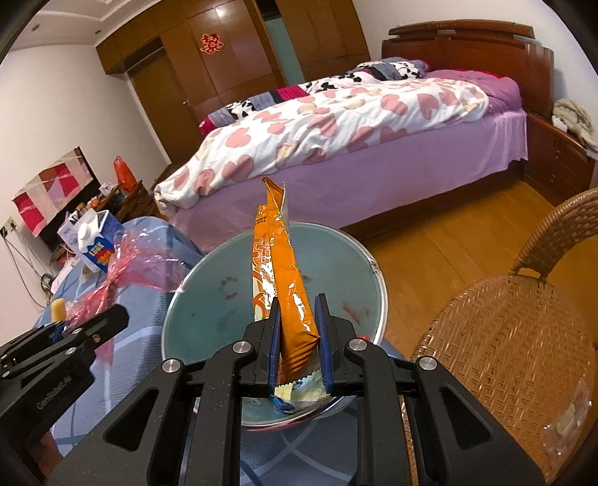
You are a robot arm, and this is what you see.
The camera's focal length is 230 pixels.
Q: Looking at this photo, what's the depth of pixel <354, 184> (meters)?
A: 0.80 m
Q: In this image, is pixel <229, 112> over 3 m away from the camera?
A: No
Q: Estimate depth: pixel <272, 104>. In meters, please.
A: 1.36 m
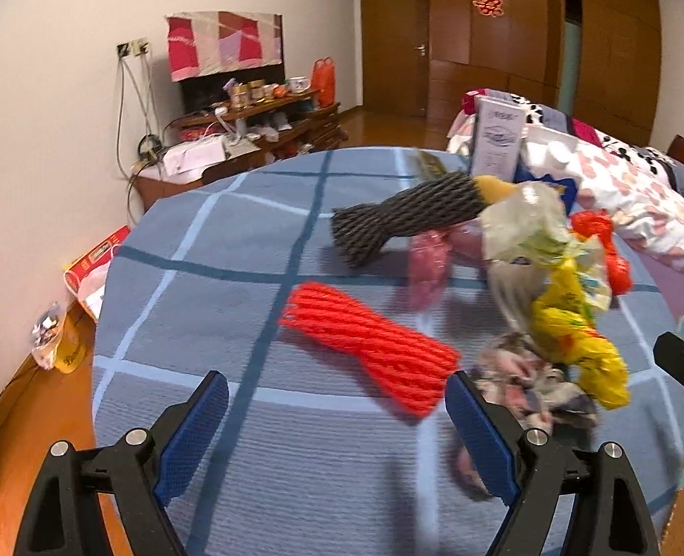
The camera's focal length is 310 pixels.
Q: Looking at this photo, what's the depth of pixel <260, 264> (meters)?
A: 0.25 m
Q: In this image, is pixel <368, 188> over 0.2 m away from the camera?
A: Yes
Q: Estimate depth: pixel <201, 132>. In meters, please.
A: 1.23 m
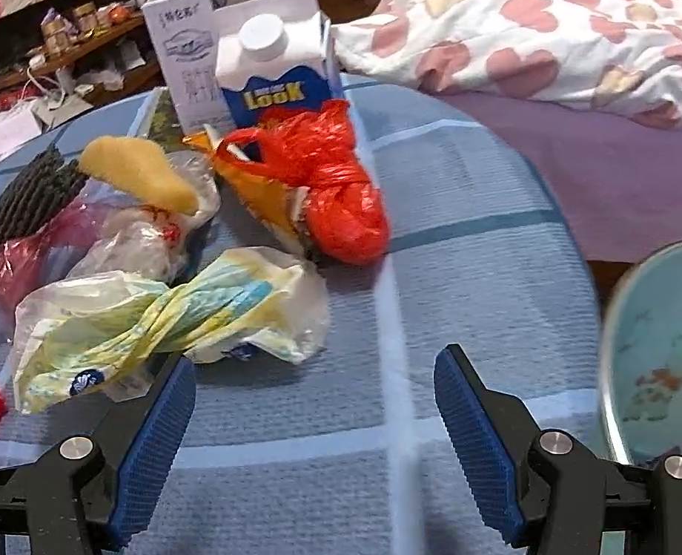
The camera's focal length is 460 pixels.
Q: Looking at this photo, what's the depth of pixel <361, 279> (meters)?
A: 0.22 m
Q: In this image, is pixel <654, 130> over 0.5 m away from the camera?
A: Yes
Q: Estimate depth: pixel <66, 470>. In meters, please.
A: 0.06 m
